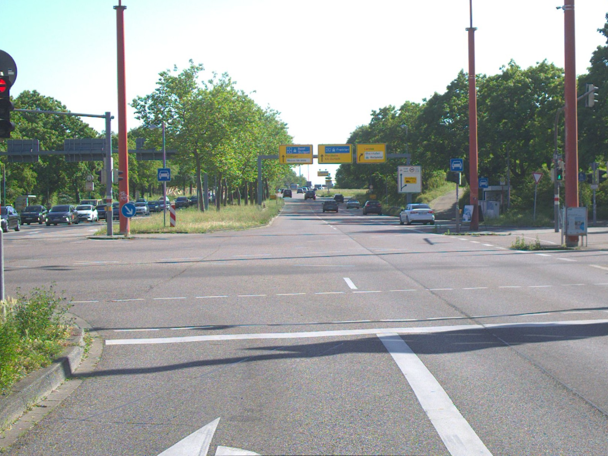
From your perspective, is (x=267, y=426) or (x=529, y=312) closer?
(x=267, y=426)

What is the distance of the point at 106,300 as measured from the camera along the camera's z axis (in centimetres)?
2048

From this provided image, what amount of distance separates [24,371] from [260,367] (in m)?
2.48

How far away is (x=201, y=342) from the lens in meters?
14.2

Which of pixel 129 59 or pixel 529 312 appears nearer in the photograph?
pixel 529 312

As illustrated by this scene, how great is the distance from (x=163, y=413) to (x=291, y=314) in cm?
872

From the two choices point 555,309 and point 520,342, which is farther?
point 555,309

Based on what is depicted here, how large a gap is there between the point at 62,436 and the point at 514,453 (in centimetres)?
290

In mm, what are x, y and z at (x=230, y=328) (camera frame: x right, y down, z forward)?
(-879, 1201, 15629)

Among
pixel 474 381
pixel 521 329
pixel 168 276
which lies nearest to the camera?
pixel 474 381

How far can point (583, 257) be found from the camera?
3413 centimetres

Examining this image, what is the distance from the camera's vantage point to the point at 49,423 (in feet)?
29.3

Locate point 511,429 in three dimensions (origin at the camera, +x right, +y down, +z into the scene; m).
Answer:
(1.40, 1.35, 8.80)

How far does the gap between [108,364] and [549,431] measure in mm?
4827

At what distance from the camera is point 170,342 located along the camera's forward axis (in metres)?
14.2

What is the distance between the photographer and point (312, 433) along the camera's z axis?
8.64 m

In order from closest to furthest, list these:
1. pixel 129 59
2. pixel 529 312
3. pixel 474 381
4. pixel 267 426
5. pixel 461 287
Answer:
pixel 267 426
pixel 474 381
pixel 529 312
pixel 461 287
pixel 129 59

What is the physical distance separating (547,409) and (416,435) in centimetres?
159

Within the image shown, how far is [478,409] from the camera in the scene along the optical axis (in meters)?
9.74

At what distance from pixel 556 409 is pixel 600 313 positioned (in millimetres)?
8556

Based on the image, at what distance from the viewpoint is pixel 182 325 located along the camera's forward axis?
16.2m

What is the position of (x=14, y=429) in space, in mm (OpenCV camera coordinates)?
(-1897, 1307, 8538)

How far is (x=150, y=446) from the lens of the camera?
26.9ft
